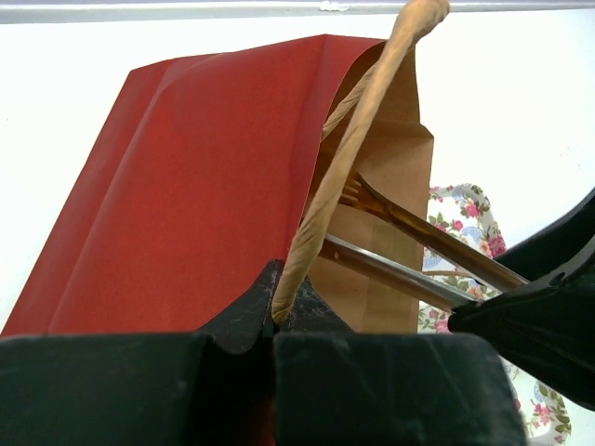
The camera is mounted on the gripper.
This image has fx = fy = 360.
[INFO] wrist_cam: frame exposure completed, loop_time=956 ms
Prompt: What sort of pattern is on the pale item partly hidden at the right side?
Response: It has a floral print with pink flowers and green leaves on a pale background.

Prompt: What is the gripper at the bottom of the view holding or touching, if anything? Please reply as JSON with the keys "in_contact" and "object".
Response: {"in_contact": true, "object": "twisted paper bag handle"}

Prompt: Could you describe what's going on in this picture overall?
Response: A red paper bag with a tan inside is on a white surface, with a black gripper at its twisted handle. From the right, another black gripper-like device reaches toward the bag's opening with metal utensils, one of them a fork. Behind it is part of a light item with a floral print.

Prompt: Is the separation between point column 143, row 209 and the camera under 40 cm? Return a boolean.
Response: True

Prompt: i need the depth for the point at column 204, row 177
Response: Approx. 18.4 cm

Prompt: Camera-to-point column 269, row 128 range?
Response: Approx. 17.9 cm

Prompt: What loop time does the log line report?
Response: The log line reports a loop time of 956 ms.

